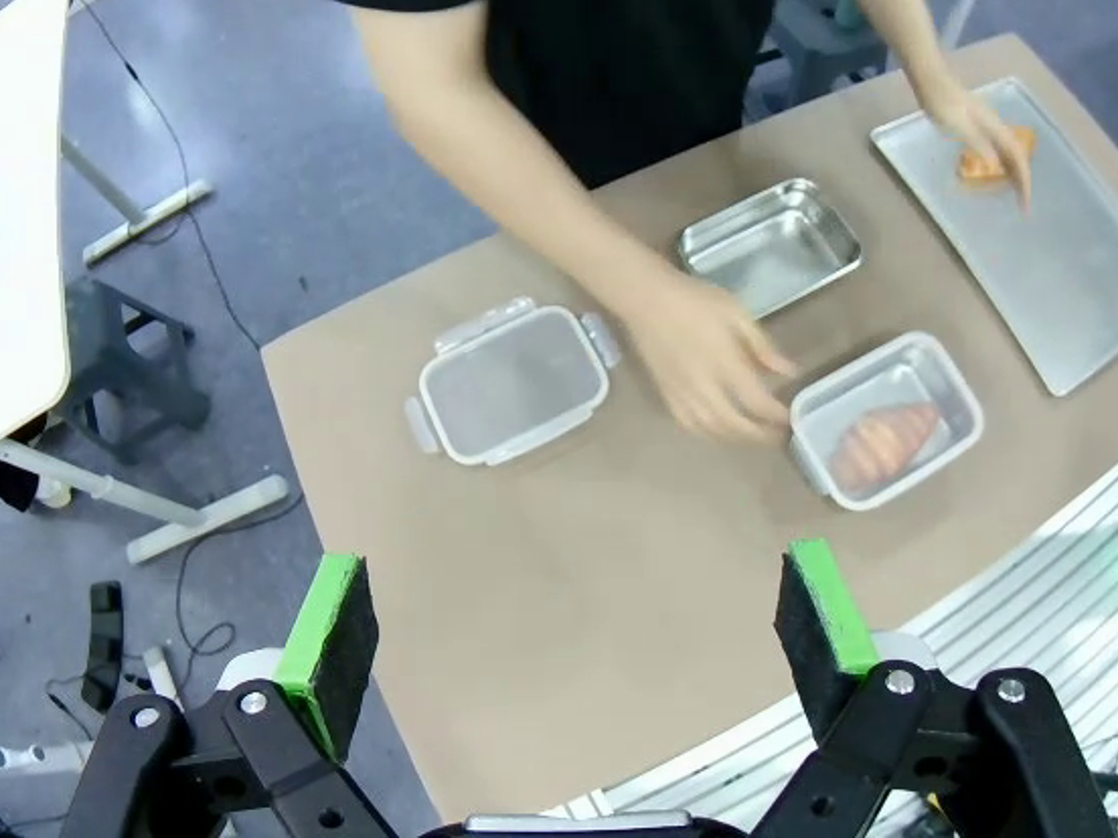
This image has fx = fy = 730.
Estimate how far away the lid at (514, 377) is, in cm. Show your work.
Physical size ≈ 23.2 cm
Edges: (413, 428), (607, 332)
Apparent size = sqrt((607 - 413)^2 + (428 - 332)^2) = 216 px
Depth = focal length * physical size / apparent size = 730 * 23.2 / 216 = 78.4 cm
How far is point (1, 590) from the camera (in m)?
1.624
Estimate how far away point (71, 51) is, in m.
2.398
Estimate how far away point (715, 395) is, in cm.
61.1
